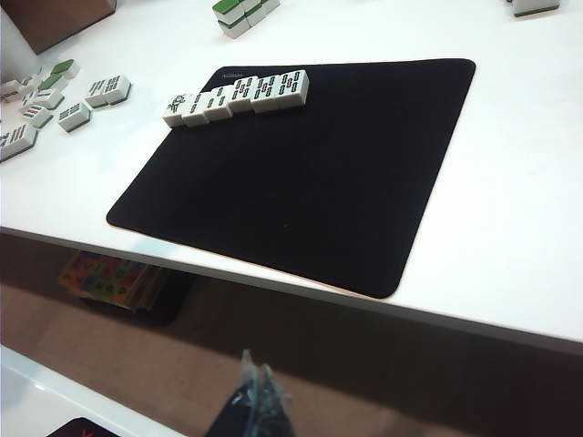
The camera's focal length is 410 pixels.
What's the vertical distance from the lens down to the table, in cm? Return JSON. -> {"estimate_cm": 29.4}
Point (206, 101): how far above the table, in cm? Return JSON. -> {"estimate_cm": 2.5}
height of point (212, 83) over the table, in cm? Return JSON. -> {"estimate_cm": 0.0}
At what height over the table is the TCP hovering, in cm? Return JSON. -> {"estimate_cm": 20.5}
